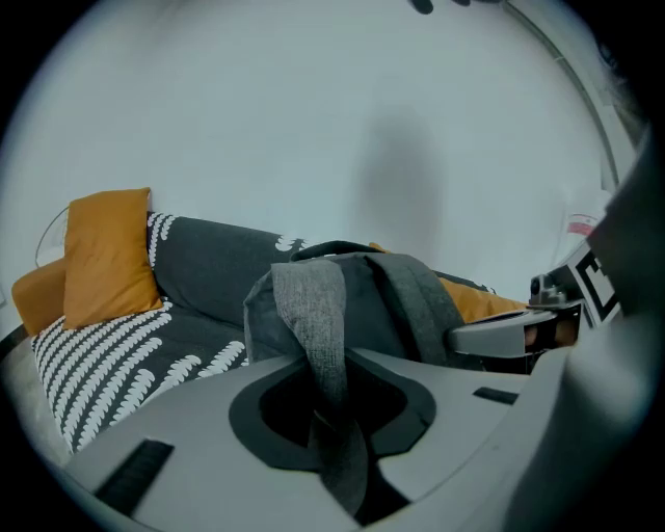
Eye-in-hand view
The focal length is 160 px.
1. am i right that the point at (368,202) is further from camera than the point at (339,370)
yes
2. am i right that the point at (315,341) is further from camera than the point at (402,153)
no
3. am i right that the point at (197,213) is further from camera than the point at (210,336)
yes
4. Please give distance of the point at (197,213) from the point at (368,202). I need it in meters. Reply in plain English.
Estimated: 0.573 m.
5. Could you estimate how far the point at (363,238) is from the camera? I need it in meters. Reply in plain English.
0.448 m.
